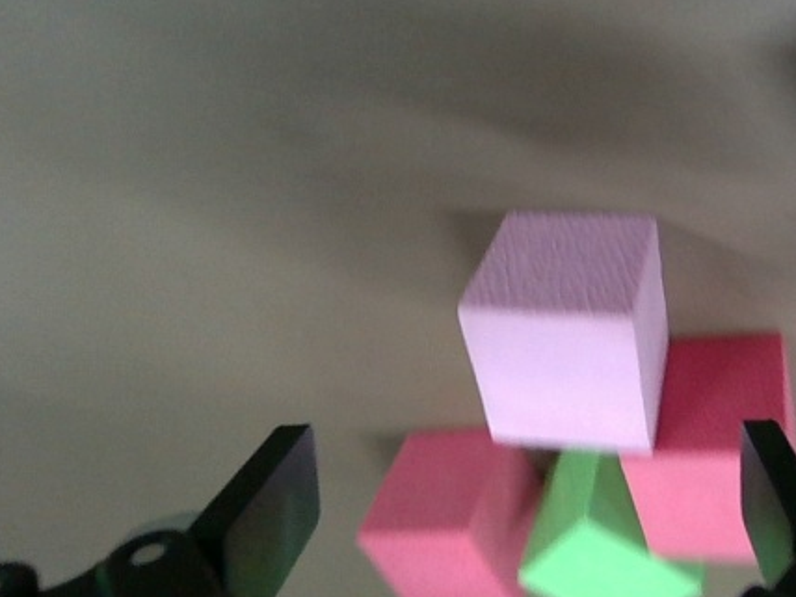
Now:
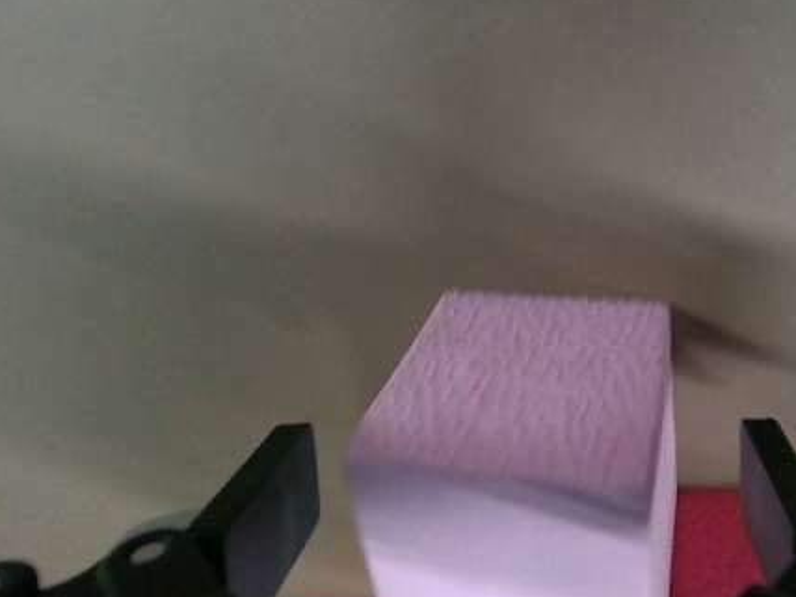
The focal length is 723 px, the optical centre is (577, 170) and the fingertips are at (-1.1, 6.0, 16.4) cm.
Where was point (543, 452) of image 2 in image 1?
[574, 303]
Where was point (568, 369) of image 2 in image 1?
[589, 257]
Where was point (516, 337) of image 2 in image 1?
[556, 240]
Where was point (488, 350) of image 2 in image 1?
[539, 248]
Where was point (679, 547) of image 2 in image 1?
[669, 368]
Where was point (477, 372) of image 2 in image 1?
[533, 261]
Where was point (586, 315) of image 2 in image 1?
[601, 226]
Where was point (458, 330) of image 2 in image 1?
[519, 236]
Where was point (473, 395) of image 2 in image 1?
[531, 274]
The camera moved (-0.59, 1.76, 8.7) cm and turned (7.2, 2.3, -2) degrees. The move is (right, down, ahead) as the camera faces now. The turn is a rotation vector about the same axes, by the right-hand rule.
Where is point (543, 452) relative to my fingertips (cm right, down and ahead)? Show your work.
Match in image 1: (574, 303)
Lens distortion: small
With the camera's turn undone = (574, 303) rotated by (-7.2, -2.3, 2) degrees = (538, 399)
Shift in y = 399 - 452 = -53 px
Pixels from centre = 399 - 170 = 229 px
Depth = (focal length * move down - pixels from centre * move ahead) / shift = (723 * 1.76 - 229 * 8.7) / (-53) = (1272.48 - 1992.3) / (-53) = -719.82 / (-53) = 13.6 cm
Right of the camera = (x - centre x) * depth / focal length = (543 - 577) * 13.6 / 723 = -0.6 cm
Down from the camera = (y - centre y) * depth / focal length = (452 - 170) * 13.6 / 723 = 5.3 cm
Offset = (right, down, depth) - fingertips = (-0.6, 5.3, 13.6) - (-1.1, 6.0, 16.4) = (0.5, -0.7, -2.8) cm
Between the fingers? maybe
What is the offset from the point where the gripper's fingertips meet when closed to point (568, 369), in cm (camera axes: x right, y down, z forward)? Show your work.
Match in image 1: (589, 257)
Lens distortion: small, but the point shifts too little to triangulate reliably
Depth by eye ≈ 15.4 cm
Right of the camera = (x - centre x) * depth / focal length = (568 - 577) * 15.4 / 723 = -0.2 cm
Down from the camera = (y - centre y) * depth / focal length = (369 - 170) * 15.4 / 723 = 4.2 cm
Offset = (right, down, depth) - fingertips = (-0.2, 4.2, 15.4) - (-1.1, 6.0, 16.4) = (0.9, -1.8, -1.0) cm
Between the fingers? no
